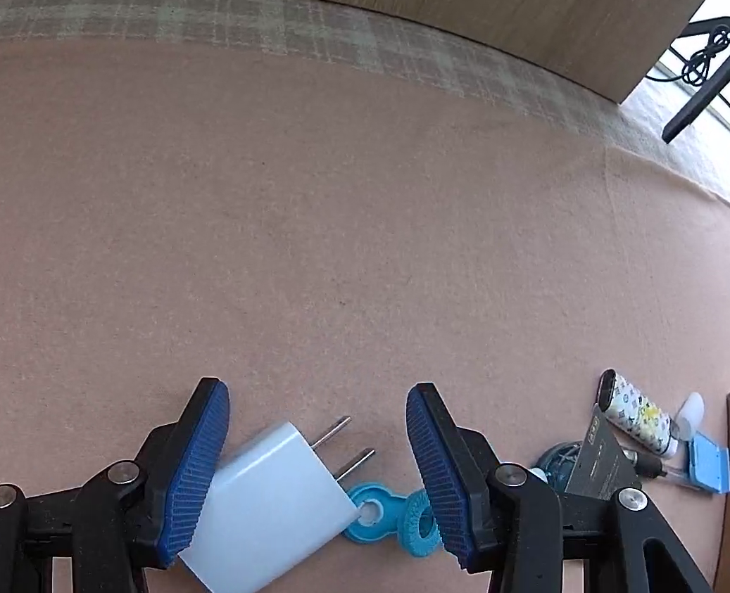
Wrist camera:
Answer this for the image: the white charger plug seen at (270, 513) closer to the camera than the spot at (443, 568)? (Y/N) Y
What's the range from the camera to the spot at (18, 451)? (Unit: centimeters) About 9 cm
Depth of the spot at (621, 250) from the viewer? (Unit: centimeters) About 22 cm
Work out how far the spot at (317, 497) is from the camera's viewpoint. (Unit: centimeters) About 10 cm
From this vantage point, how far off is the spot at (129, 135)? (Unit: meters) About 0.13 m
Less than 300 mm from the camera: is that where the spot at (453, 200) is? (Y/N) Y
